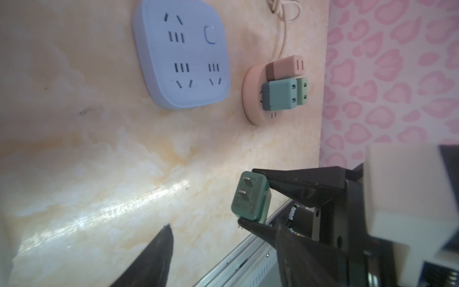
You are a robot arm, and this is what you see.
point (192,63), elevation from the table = 1.2 inches
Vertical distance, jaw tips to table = 4.5 inches
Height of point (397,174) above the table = 7.1 inches
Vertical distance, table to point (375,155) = 6.9 inches
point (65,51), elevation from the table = 0.0 inches
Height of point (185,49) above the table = 1.2 inches
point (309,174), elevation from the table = 5.2 inches
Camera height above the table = 7.0 inches
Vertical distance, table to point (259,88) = 1.1 inches
